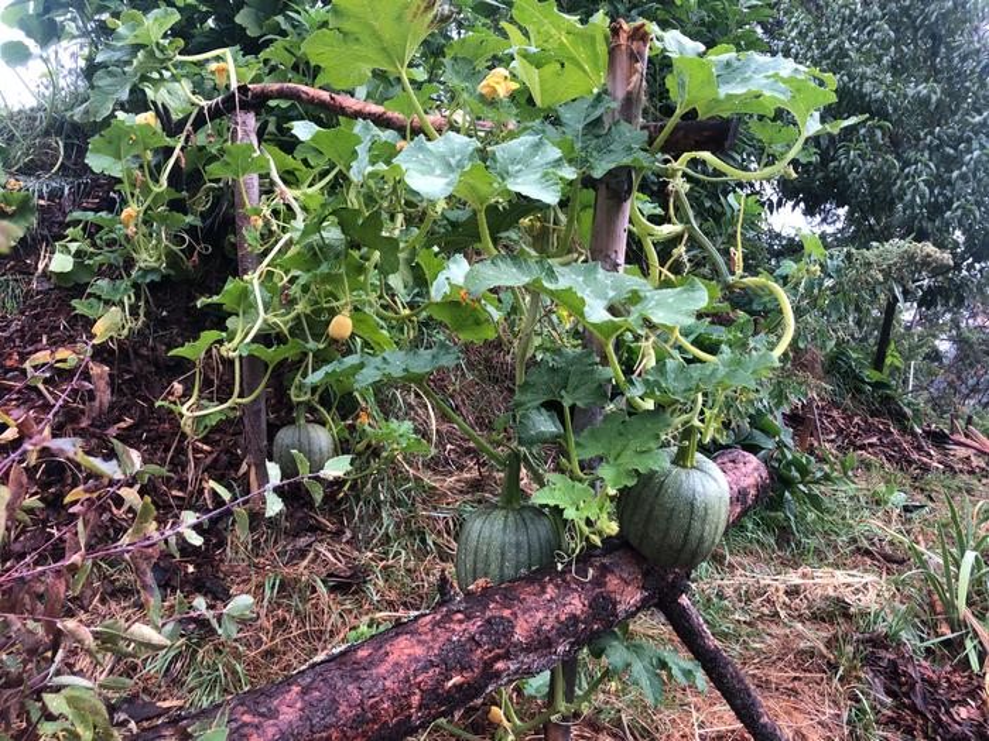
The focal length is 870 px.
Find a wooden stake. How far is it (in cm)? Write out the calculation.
Position in the image: (245, 268)
Edges: (242, 110), (256, 489)
Size in pixels = sqrt((256 - 242)**2 + (489 - 110)**2) = 379 px
Physical size ~ 115.3 cm
Distance from the camera = focal length * physical size / size in pixels = 870 * 115.3 / 379 = 264.7 cm
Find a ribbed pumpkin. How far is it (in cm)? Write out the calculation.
Position in the image: (505, 537)
Edges: (465, 589), (520, 462)
Size in pixels = sqrt((520 - 465)**2 + (589 - 462)**2) = 138 px
Physical size ~ 27.3 cm
Distance from the camera = focal length * physical size / size in pixels = 870 * 27.3 / 138 = 172.1 cm
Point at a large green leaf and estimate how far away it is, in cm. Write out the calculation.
Position in the image: (594, 292)
Edges: (469, 270), (707, 304)
Size in pixels = sqrt((707 - 469)**2 + (304 - 270)**2) = 240 px
Physical size ~ 38.8 cm
Distance from the camera = focal length * physical size / size in pixels = 870 * 38.8 / 240 = 140.7 cm
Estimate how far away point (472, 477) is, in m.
3.443
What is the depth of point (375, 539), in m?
2.992
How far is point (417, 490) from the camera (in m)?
3.224
